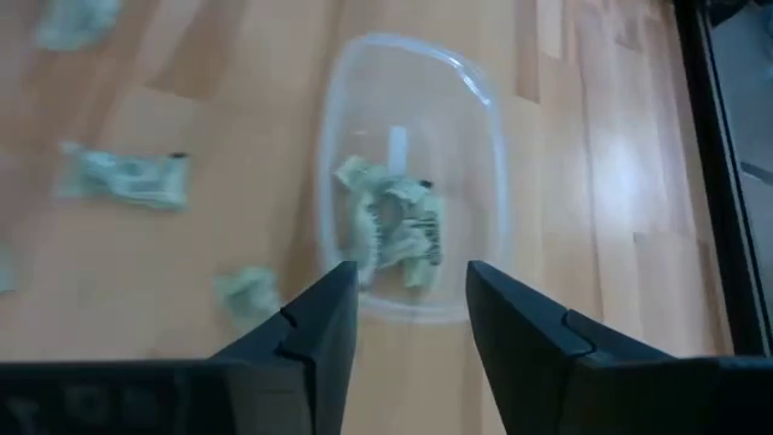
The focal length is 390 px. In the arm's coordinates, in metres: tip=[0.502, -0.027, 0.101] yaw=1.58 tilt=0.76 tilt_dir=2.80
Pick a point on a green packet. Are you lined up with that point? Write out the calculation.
Green packet: pixel (140, 180)
Where the gripper would land if lowered straight down: (340, 317)
Gap right in the image ≈ -0.100 m
Gap up in the image ≈ 0.057 m
Image right, in the arm's axes = (cos(yaw), sin(yaw)) = (cos(1.58), sin(1.58)) = (-0.009, 1.000)
Image up, in the arm's axes = (-sin(yaw), cos(yaw)) = (-1.000, -0.009)
Move = gap right * image right + gap up * image up = -0.100 * (-0.009, 1.000) + 0.057 * (-1.000, -0.009) = (-0.056, -0.101) m
Target = tip + move = (0.502, -0.027) + (-0.056, -0.101) = (0.446, -0.128) m
Length of the move = sqrt((-0.056)^2 + (-0.101)^2) = 0.115 m
Lined up (within 0.02 m)? 0.115 >= 0.02, so no
